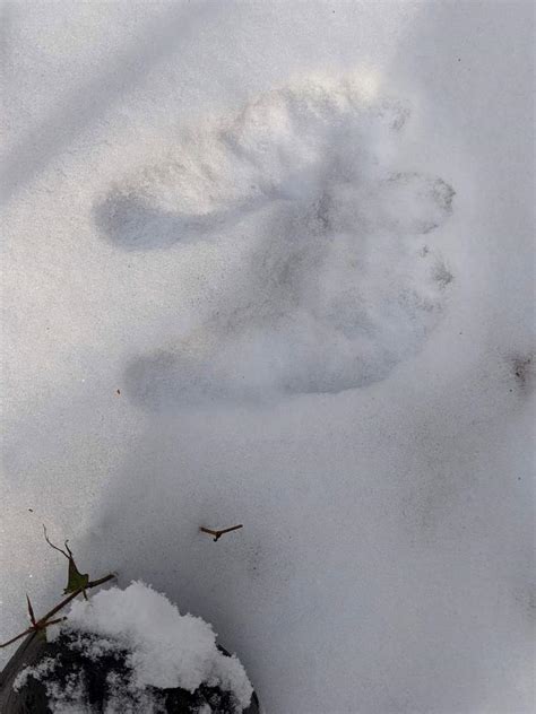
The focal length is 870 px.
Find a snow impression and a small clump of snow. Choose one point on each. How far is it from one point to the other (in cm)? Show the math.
Snow impression: pixel (295, 243), depth ≈ 40.6 cm
Small clump of snow: pixel (146, 650), depth ≈ 37.0 cm
Difference across the image ≈ 18.8 cm
Depth difference = 40.6 − 37.0 = 3.6 cm
Distance = √(difference across the image² + depth difference²) = √(18.8² + 3.6²) = 19.1 cm
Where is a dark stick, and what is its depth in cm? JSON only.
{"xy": [219, 532], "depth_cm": 39.6}
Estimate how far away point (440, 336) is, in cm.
40.5
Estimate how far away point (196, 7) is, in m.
0.41
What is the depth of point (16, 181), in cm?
40.5
